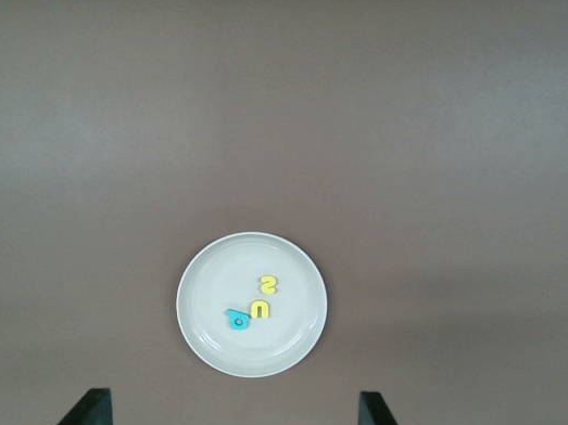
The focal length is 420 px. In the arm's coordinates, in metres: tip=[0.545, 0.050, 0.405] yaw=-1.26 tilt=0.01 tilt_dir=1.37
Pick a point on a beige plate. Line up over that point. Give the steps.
Beige plate: at (298, 333)
Spot straight below the gripper: (257, 258)
Gap right in the image ≈ 0.053 m
Gap up in the image ≈ -0.104 m
Image right, in the arm's axes = (cos(yaw), sin(yaw)) = (cos(-1.26), sin(-1.26)) = (0.306, -0.952)
Image up, in the arm's axes = (-sin(yaw), cos(yaw)) = (0.952, 0.306)
Move = gap right × image right + gap up × image up = 0.053 × (0.306, -0.952) + (-0.104) × (0.952, 0.306) = (-0.083, -0.082) m
New position = tip + move = (0.545, 0.050) + (-0.083, -0.082) = (0.462, -0.032) m
Length of the move = √((-0.083)² + (-0.082)²) = 0.117 m
Already lined up (within 0.02 m)? 0.117 ≥ 0.02, so no
